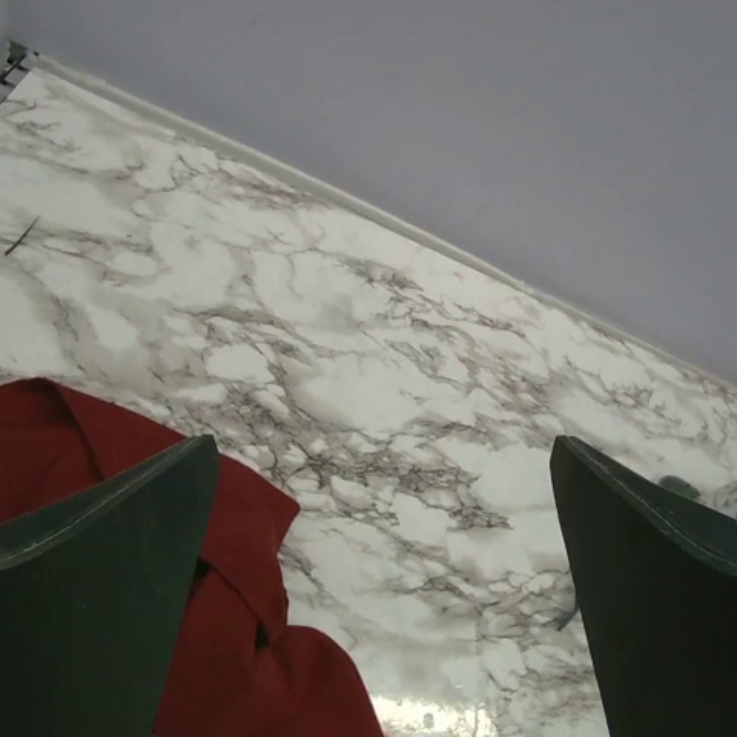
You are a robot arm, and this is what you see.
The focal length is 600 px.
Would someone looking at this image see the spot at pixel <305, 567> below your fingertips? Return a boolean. True
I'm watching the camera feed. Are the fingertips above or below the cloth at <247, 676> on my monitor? Above
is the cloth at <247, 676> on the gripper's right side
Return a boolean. False
